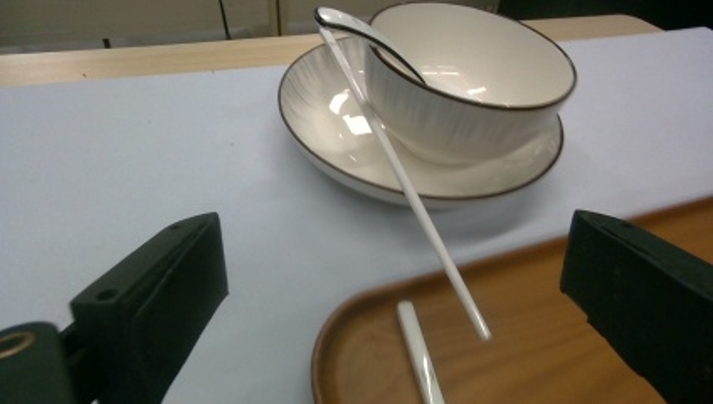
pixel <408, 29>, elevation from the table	62 mm.
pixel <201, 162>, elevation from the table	0 mm.
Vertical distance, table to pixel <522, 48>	63 mm.
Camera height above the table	157 mm.
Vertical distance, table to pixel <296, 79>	25 mm.
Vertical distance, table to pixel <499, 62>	52 mm.
